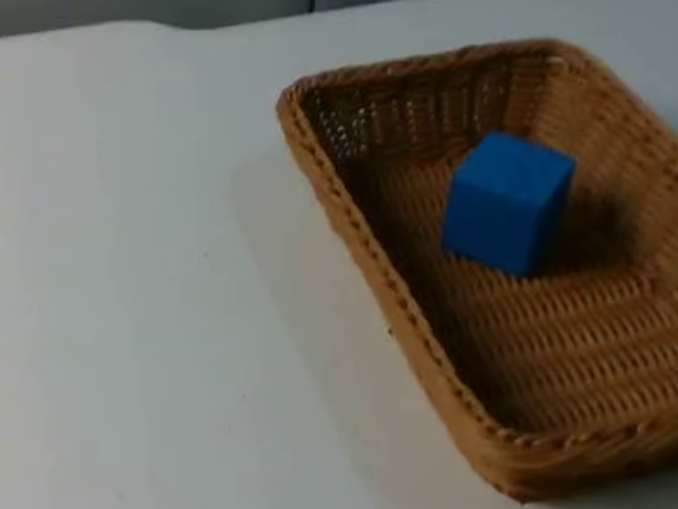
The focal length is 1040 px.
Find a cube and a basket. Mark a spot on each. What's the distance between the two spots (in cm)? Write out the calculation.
Cube: pixel (508, 203), depth ≈ 54.8 cm
Basket: pixel (360, 247), depth ≈ 51.8 cm
Gap in the image plane ≈ 8.5 cm
Depth gap = 54.8 - 51.8 = 3.0 cm
Distance = sqrt(gap in the image plane^2 + depth gap^2) = sqrt(8.5^2 + 3.0^2) = 9.0 cm
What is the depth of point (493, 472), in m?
0.46
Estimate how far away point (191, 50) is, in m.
0.76
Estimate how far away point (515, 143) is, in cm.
57.3
